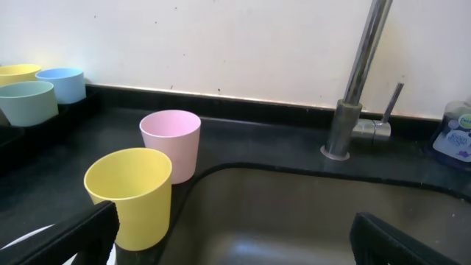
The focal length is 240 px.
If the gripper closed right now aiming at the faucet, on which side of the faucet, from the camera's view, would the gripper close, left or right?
left
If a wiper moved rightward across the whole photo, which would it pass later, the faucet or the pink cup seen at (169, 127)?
the faucet
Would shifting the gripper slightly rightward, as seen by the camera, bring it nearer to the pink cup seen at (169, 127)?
no
